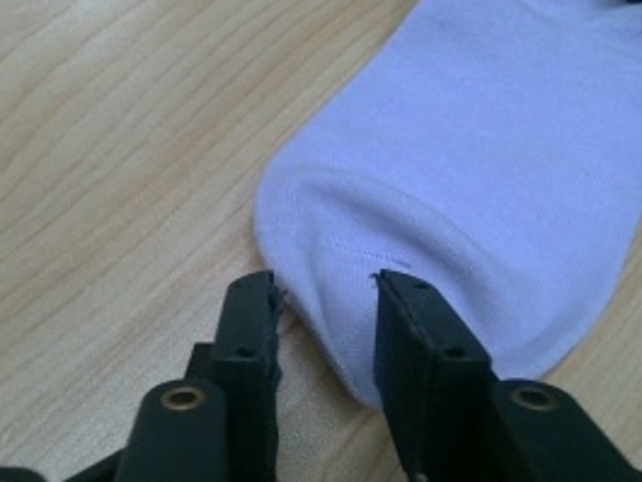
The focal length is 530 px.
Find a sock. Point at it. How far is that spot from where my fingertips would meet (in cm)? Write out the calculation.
Where the fingertips would meet: pixel (319, 316), depth ≈ 11.2 cm
Sock: pixel (466, 175), depth ≈ 12.1 cm
Ahead = object depth − fingertip depth = 12.1 − 11.2 = 0.9 cm
Right of the fingertips ≈ 3.5 cm
Down from the fingertips ≈ -3.2 cm
Straight-line distance = √(ahead² + right² + down²) = √(0.9² + 3.5² + (-3.2)²) = 4.8 cm
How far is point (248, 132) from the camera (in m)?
0.134
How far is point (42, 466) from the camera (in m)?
0.098
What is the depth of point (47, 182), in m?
0.123
